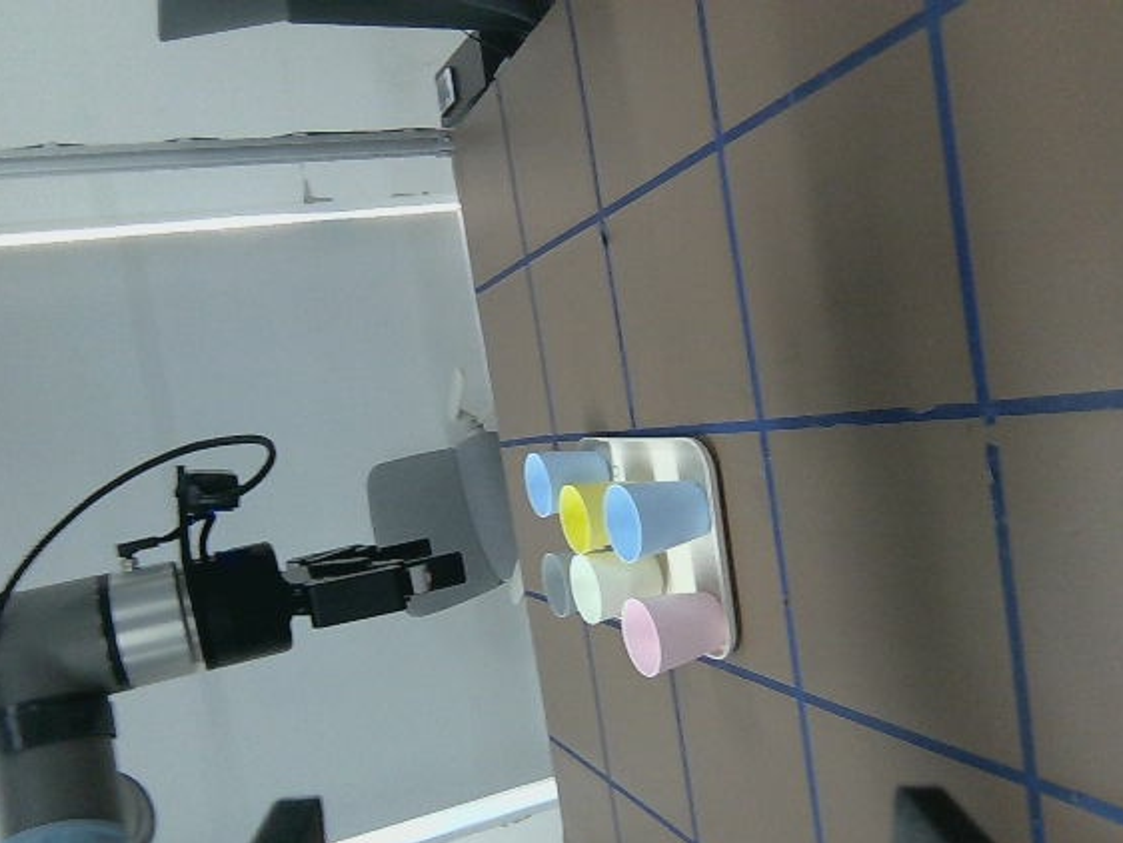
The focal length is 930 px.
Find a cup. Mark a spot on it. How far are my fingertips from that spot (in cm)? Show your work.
Where the fingertips would meet: pixel (603, 813), depth ≈ 16.0 cm
Cup: pixel (672, 630), depth ≈ 87.6 cm
Forward = object depth − fingertip depth = 87.6 − 16.0 = 71.6 cm
Right of the fingertips ≈ 11.7 cm
Down from the fingertips ≈ 8.5 cm
Total distance = √(forward² + right² + down²) = √(71.6² + 11.7² + 8.5²) = 73.0 cm
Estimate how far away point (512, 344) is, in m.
1.339
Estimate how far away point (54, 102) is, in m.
2.317
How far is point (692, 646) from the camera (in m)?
0.884
